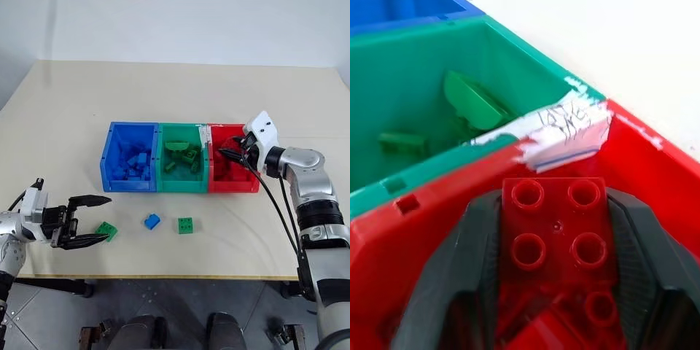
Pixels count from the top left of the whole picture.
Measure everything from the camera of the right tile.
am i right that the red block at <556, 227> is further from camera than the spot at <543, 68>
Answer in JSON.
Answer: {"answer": false}
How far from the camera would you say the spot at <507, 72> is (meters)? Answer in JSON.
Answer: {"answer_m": 0.209}
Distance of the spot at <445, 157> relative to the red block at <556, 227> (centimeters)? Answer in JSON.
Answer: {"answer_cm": 5.8}
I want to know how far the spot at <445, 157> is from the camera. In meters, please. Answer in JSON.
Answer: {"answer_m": 0.115}
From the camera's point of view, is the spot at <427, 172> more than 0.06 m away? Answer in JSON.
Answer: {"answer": true}
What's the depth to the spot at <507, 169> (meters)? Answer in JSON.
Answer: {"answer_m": 0.116}
